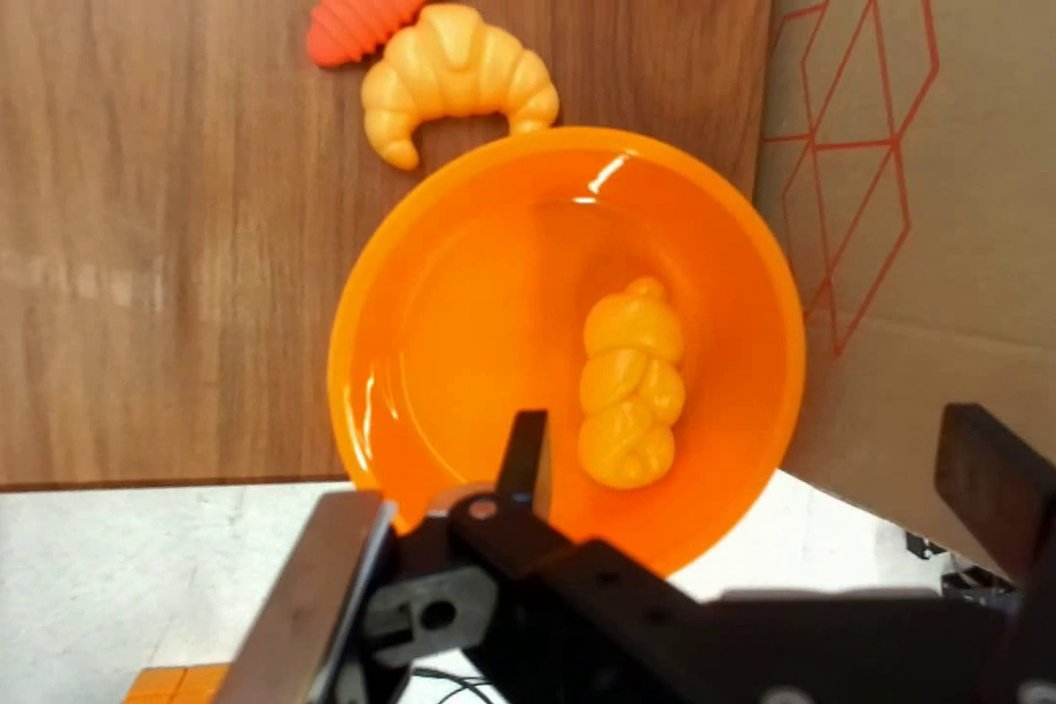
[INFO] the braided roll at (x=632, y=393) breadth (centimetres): 3.8
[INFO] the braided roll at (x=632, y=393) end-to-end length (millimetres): 78
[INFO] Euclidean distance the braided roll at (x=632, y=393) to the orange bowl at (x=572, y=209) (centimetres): 7.3
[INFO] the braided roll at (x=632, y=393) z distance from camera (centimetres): 26.2
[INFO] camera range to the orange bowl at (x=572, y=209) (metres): 0.270
